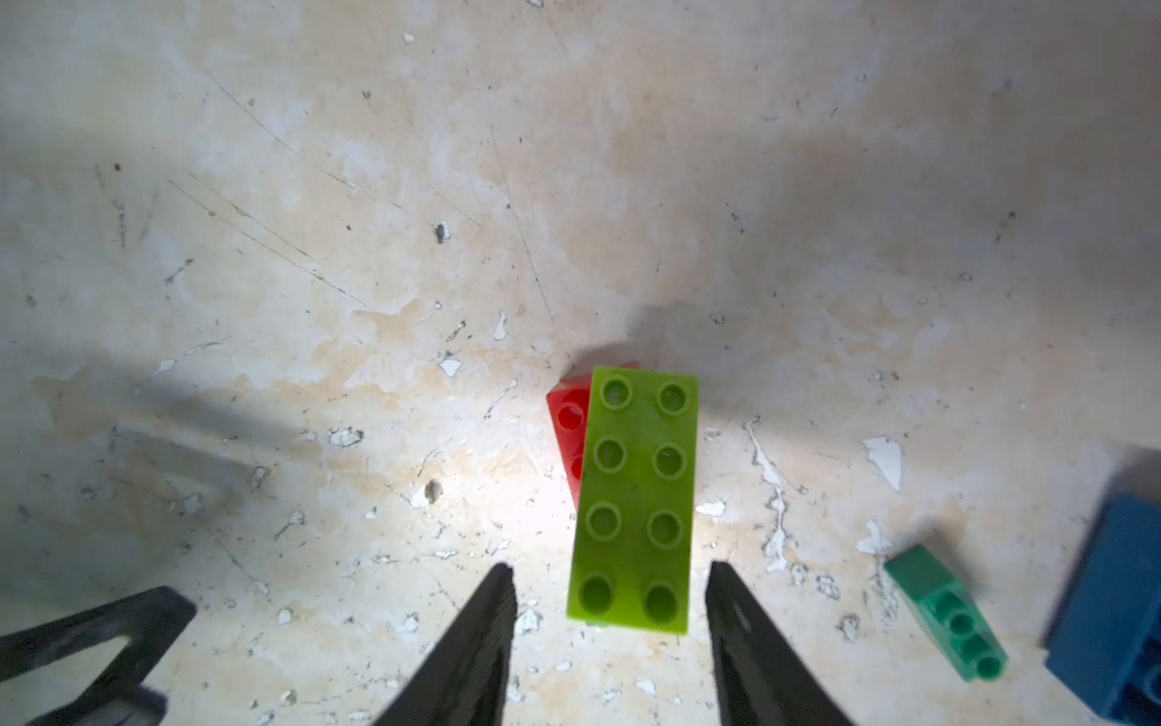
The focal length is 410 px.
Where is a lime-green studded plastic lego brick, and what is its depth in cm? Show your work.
Location: (635, 515)
Edges: (581, 494), (692, 505)
Apparent size = sqrt((692 - 581)^2 + (505 - 494)^2) = 112 px
Physical size ≈ 2.9 cm
Distance from the camera = focal length * physical size / apparent size = 410 * 2.9 / 112 = 10.6 cm
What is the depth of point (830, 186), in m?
0.135
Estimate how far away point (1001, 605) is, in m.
0.147
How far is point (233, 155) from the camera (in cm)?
15.3
